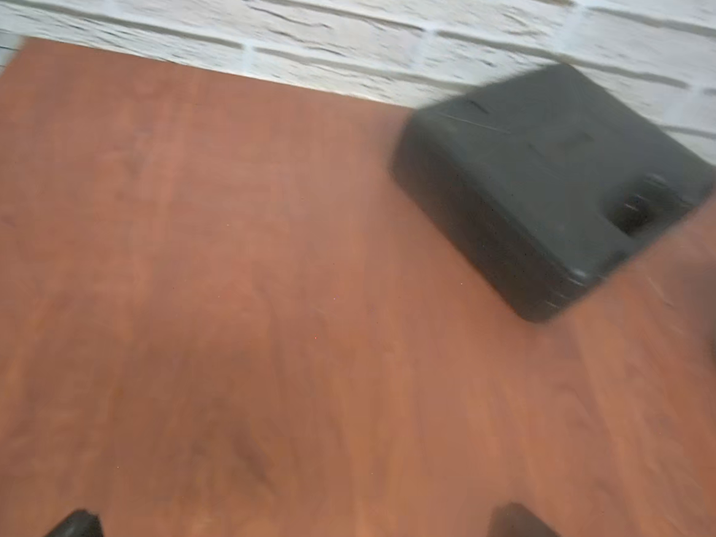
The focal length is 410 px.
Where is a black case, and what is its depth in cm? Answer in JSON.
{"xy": [549, 181], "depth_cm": 31.8}
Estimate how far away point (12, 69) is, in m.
0.395
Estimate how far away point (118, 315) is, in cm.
28.1
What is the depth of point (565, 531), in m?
0.251
